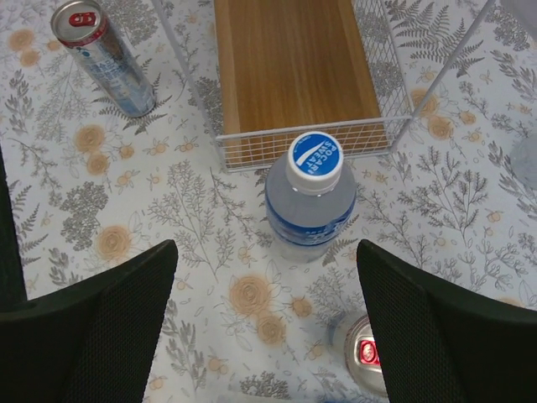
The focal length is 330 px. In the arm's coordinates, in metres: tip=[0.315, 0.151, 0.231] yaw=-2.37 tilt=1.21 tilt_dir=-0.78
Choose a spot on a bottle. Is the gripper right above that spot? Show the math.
Bottle: pixel (310, 186)
Going straight down, the gripper lands at: (278, 289)
Gap right in the picture ≈ 0.022 m
Gap up in the picture ≈ 0.036 m
Picture right, in the arm's axes = (cos(yaw), sin(yaw)) = (cos(-2.37), sin(-2.37)) = (-0.717, -0.697)
Picture up, in the arm's axes = (-sin(yaw), cos(yaw)) = (0.697, -0.717)
Move = gap right · picture right + gap up · picture up = 0.022 · (-0.717, -0.697) + 0.036 · (0.697, -0.717) = (0.009, -0.041) m
Target = tip + move = (0.315, 0.151) + (0.009, -0.041) = (0.324, 0.110) m
Length of the move = √(0.009² + (-0.041)²) = 0.042 m
Lined up (within 0.02 m)? 0.042 ≥ 0.02, so no
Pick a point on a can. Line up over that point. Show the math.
Can: pixel (82, 27)
Going straight down, the gripper lands at: (278, 289)
Gap right in the picture ≈ -0.180 m
Gap up in the picture ≈ 0.229 m
Picture right, in the arm's axes = (cos(yaw), sin(yaw)) = (cos(-2.37), sin(-2.37)) = (-0.717, -0.697)
Picture up, in the arm's axes = (-sin(yaw), cos(yaw)) = (0.697, -0.717)
Move = gap right · picture right + gap up · picture up = -0.180 · (-0.717, -0.697) + 0.229 · (0.697, -0.717) = (0.289, -0.039) m
Target = tip + move = (0.315, 0.151) + (0.289, -0.039) = (0.604, 0.112) m
Length of the move = √(0.289² + (-0.039)²) = 0.292 m
Lined up to begin with (within 0.02 m)? 0.292 ≥ 0.02, so no
